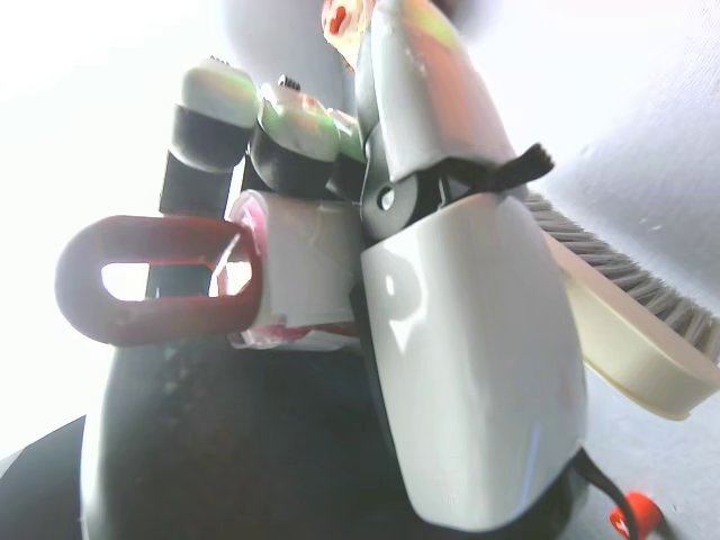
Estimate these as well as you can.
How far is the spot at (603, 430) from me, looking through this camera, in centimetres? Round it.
31 centimetres
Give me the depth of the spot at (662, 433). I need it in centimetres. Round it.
25 centimetres
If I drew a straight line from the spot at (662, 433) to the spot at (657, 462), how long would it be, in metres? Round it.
0.03 metres
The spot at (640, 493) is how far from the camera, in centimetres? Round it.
30 centimetres
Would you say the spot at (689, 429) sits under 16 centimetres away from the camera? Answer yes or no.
no
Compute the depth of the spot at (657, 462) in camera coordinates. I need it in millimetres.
268 millimetres
